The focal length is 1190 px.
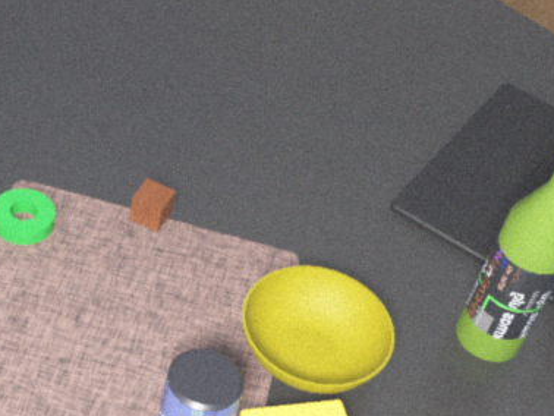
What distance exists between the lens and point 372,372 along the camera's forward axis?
1.238 meters

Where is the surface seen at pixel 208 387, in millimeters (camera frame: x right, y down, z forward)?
(-64, 169, 1111)

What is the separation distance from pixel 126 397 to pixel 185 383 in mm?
132

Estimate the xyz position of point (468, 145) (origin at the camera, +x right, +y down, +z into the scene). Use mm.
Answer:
(252, -82, 1597)

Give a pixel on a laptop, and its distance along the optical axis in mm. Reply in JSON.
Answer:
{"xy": [528, 156], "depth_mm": 1606}

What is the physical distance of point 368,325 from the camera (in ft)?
4.323

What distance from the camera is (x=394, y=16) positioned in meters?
1.798

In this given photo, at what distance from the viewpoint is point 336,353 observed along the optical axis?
130.9 cm

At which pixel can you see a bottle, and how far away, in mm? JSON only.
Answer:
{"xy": [528, 258], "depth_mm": 1239}

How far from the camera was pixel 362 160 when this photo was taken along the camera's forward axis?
1.554 metres

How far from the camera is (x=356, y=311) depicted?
4.360ft

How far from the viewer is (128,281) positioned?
52.27 inches

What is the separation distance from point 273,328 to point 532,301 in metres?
0.279

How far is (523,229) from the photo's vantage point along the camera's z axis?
1.229 meters
